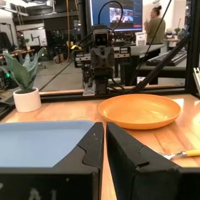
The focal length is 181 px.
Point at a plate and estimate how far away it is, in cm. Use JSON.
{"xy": [139, 110], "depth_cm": 61.8}
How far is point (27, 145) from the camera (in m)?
0.464
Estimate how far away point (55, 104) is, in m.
0.756
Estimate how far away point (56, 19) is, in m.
5.366
